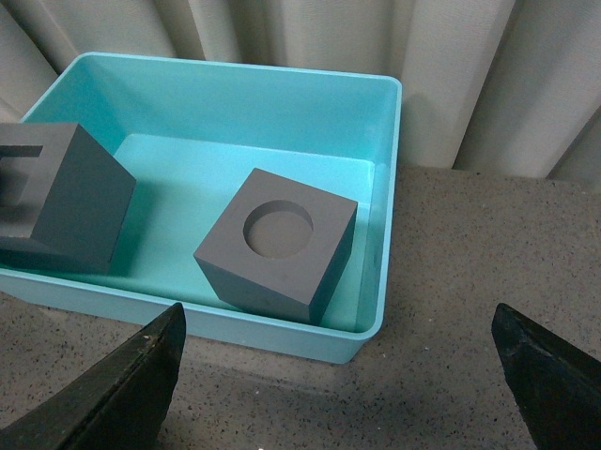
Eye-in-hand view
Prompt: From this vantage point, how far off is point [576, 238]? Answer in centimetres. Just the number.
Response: 34.6

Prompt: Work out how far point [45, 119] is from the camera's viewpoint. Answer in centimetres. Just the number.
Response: 33.9

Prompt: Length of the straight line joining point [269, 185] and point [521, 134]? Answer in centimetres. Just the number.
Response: 26.5

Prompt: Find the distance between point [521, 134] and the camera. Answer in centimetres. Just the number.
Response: 37.1

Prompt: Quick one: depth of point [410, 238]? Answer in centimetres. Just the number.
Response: 35.2

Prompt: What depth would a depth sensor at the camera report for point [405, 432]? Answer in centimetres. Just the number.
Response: 26.4

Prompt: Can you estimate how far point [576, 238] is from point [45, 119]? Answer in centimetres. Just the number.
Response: 50.3

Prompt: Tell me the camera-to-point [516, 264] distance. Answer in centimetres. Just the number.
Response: 33.3

